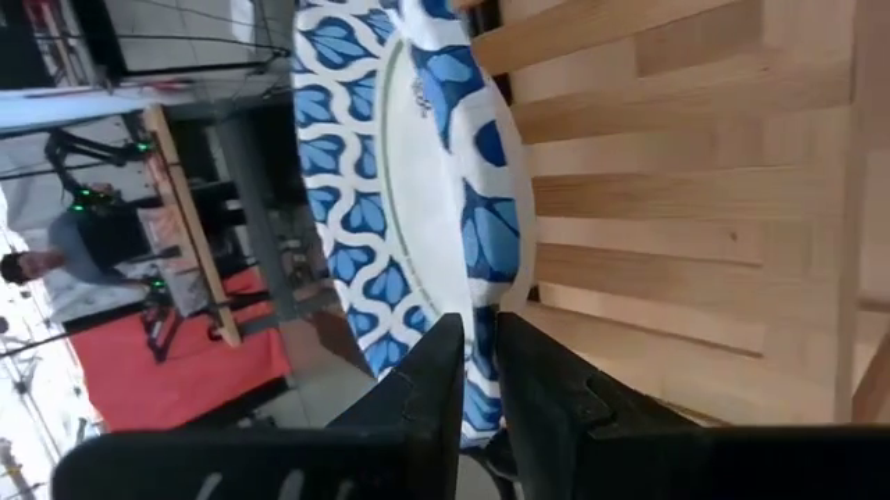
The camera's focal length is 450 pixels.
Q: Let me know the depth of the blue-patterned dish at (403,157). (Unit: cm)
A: 21.3 centimetres
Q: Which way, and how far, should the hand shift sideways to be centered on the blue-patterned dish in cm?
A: 3.2 centimetres left
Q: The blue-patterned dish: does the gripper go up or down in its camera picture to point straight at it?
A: up
